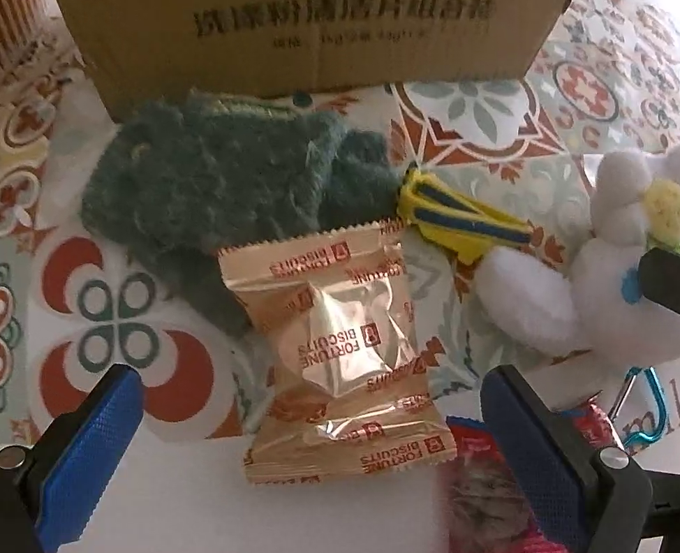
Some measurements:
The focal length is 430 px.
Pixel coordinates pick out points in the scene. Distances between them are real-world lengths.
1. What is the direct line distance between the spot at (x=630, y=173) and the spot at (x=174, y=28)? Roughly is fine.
0.19 m.
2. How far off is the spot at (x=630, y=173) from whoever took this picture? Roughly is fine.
0.13 m.
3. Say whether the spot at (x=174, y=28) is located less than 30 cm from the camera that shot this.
Yes.
